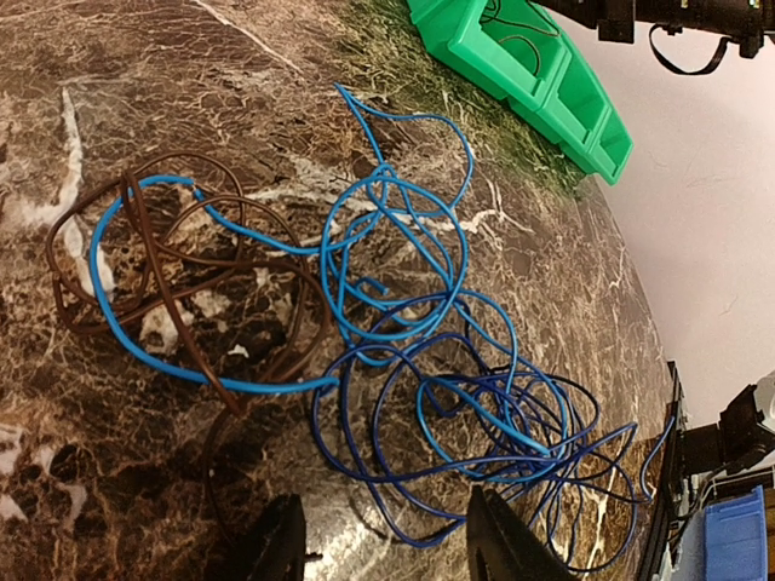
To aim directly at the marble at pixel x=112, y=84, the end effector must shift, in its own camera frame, up.
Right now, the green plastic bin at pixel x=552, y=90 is 35 centimetres from the gripper tips.
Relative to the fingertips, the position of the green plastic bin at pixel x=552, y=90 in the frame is higher.
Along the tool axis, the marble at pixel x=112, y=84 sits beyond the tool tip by 6 centimetres.
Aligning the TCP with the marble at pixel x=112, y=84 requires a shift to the left.
